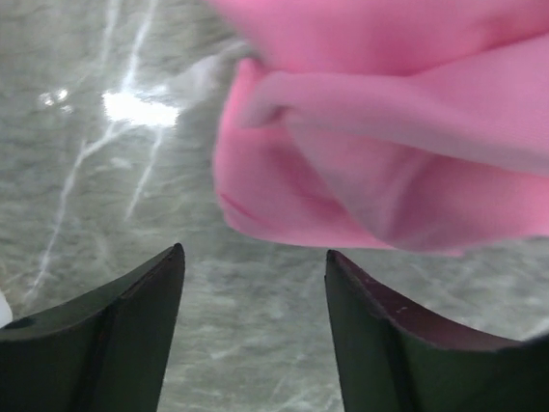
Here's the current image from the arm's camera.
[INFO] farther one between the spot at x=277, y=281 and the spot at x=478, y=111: the spot at x=277, y=281
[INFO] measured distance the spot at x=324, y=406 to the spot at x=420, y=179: 19.2 centimeters
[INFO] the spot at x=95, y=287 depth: 20.6 centimeters
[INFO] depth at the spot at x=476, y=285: 22.2 centimeters
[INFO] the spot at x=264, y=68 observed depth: 15.5 centimeters
